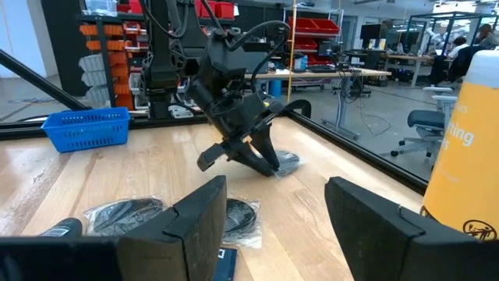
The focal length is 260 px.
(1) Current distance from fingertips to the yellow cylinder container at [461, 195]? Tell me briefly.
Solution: Around 23.8 cm to the yellow cylinder container.
